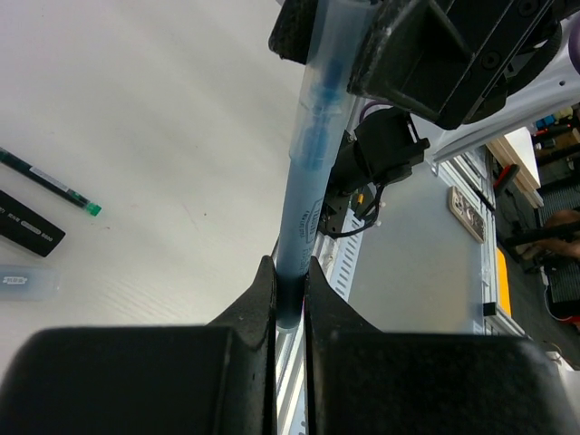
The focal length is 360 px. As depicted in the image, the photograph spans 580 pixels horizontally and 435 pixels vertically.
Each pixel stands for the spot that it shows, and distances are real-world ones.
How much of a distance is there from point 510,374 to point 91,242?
32.7cm

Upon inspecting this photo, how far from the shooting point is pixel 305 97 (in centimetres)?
8.1

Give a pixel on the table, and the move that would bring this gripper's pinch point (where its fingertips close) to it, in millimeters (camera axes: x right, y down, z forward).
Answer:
[164,119], offset (-139, -126, 231)

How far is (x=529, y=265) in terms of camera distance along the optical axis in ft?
11.525

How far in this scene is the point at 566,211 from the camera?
123.33 inches

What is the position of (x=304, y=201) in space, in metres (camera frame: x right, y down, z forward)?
(0.003, -0.005, 0.104)

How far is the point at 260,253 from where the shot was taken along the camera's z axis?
1.348 ft

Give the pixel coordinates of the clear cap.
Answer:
[337,27]

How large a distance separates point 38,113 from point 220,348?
0.354 m

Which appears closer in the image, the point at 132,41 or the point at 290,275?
the point at 290,275

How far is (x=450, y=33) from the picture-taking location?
102mm

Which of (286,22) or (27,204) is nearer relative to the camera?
(286,22)

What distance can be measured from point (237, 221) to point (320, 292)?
31.0cm

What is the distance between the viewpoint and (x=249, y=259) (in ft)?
1.307

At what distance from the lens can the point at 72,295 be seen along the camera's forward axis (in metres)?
0.277

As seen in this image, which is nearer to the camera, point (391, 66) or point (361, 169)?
point (391, 66)

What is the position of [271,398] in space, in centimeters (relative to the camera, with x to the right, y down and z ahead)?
(-0.4, 3.1, 6.1)

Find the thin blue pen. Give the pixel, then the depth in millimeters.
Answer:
(308, 173), 97 millimeters

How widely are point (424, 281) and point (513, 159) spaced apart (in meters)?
0.618

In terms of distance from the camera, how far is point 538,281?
11.750ft
